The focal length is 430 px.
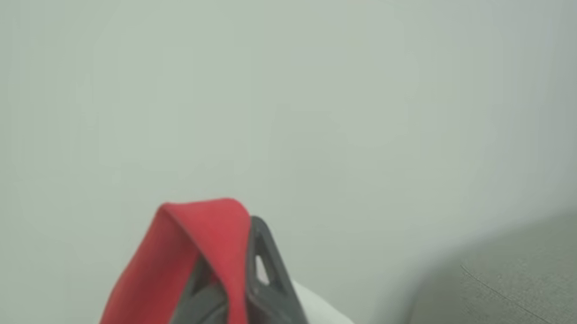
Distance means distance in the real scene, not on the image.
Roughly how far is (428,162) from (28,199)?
51.2 centimetres

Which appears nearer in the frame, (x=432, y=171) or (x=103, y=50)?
(x=103, y=50)

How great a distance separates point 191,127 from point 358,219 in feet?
0.919

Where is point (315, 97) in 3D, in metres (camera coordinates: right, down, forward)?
(0.030, -0.072, 0.505)

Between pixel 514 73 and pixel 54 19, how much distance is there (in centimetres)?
59.4

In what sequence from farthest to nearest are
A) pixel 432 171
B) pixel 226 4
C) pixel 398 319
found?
pixel 398 319
pixel 432 171
pixel 226 4

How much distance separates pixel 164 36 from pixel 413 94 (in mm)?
324

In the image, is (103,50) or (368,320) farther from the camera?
(368,320)

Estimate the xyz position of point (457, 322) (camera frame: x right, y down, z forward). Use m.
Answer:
(0.225, 0.215, 0.572)

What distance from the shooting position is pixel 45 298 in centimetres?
41.6

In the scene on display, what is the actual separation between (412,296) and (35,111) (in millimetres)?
623

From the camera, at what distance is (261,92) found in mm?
470

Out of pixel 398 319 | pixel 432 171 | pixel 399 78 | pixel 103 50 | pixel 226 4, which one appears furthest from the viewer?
pixel 398 319

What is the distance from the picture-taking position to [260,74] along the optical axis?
1.516 feet

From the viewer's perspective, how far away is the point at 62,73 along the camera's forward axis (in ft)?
1.202

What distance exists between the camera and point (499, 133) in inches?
26.91

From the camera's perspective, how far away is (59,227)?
0.403 metres

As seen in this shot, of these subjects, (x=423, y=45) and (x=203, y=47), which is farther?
(x=423, y=45)

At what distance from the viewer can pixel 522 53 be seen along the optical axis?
0.645 meters

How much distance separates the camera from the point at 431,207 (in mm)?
666

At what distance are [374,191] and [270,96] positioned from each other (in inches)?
8.44

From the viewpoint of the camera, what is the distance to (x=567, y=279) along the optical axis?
554mm

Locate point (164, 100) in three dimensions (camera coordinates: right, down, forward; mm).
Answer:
(-121, -61, 420)
